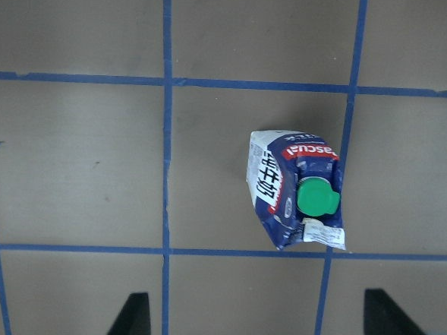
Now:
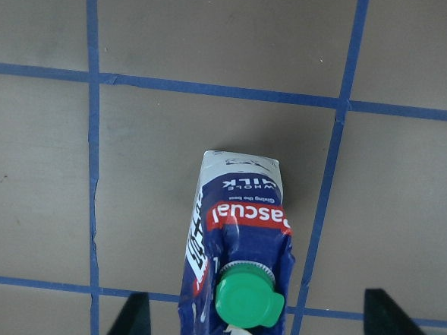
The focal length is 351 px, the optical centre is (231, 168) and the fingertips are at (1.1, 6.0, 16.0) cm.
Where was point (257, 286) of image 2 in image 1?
[322, 188]
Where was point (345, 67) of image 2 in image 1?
[352, 62]
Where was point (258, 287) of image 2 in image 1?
[323, 188]
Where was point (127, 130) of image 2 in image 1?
[192, 120]
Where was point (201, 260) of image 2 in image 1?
[273, 192]
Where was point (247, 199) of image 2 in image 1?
[306, 142]
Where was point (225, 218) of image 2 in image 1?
[296, 152]
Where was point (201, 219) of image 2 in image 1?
[274, 161]
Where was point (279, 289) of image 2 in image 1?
[335, 190]
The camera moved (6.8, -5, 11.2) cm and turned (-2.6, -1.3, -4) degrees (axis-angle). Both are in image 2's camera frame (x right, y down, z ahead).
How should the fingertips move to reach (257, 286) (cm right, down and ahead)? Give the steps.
Same point in image 1: (322, 188)
Lens distortion: small
With the camera's turn undone = (322, 188) rotated by (2.6, 1.3, 4) degrees = (329, 179)
Disparity in y = 179 - 286 = -107 px
Pixels from centre = 179 - 168 = 11 px
Depth = (focal length * move down - pixels from centre * move ahead) / disparity = (351 * (-5) - 11 * 11.2) / (-107) = (-1755 - 123.2) / (-107) = -1878.2 / (-107) = 17.6 cm
Right of the camera = (x - centre x) * depth / focal length = (257 - 231) * 17.6 / 351 = 1.3 cm
Down from the camera = (y - centre y) * depth / focal length = (286 - 168) * 17.6 / 351 = 5.9 cm
Offset = (right, down, depth) - fingertips = (1.3, 5.9, 17.6) - (1.1, 6.0, 16.0) = (0.2, -0.1, 1.6) cm
Would closing now pinch that exact spot? no
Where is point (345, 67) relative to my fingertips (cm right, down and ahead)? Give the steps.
Same point in image 1: (352, 62)
Lens distortion: small
With the camera's turn undone = (352, 62) rotated by (2.6, 1.3, 4) degrees = (371, 53)
Disparity in x = 371 - 345 = 26 px
Pixels from centre = 371 - 231 = 140 px
Depth = (focal length * move right - pixels from centre * move ahead) / disparity = (351 * 6.8 - 140 * 11.2) / 26 = (2386.8 - 1568) / 26 = 818.8 / 26 = 31.5 cm
Right of the camera = (x - centre x) * depth / focal length = (345 - 231) * 31.5 / 351 = 10.2 cm
Down from the camera = (y - centre y) * depth / focal length = (67 - 168) * 31.5 / 351 = -9.1 cm
Offset = (right, down, depth) - fingertips = (10.2, -9.1, 31.5) - (1.1, 6.0, 16.0) = (9.1, -15.1, 15.5) cm
Would closing now pinch that exact spot? no
